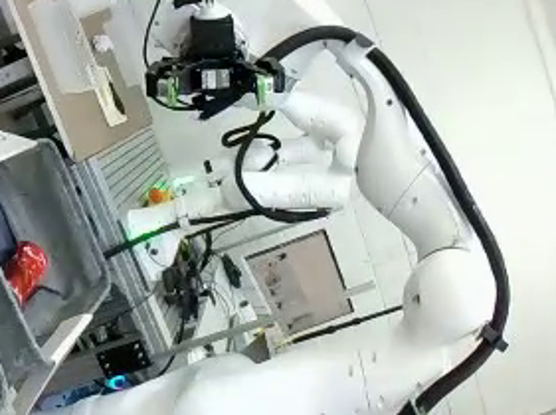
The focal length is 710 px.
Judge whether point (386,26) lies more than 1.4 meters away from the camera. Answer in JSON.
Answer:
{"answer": true}
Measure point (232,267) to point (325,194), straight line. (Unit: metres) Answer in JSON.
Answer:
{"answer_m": 0.79}
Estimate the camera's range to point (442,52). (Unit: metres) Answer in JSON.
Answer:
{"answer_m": 3.20}
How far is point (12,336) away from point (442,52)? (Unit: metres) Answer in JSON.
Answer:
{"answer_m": 2.85}
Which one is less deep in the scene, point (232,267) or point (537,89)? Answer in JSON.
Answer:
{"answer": "point (232,267)"}
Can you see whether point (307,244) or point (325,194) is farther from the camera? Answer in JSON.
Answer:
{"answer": "point (307,244)"}
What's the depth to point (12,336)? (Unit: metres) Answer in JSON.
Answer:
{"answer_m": 0.69}
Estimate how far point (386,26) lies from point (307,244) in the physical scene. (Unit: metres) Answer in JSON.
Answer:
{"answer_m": 1.11}
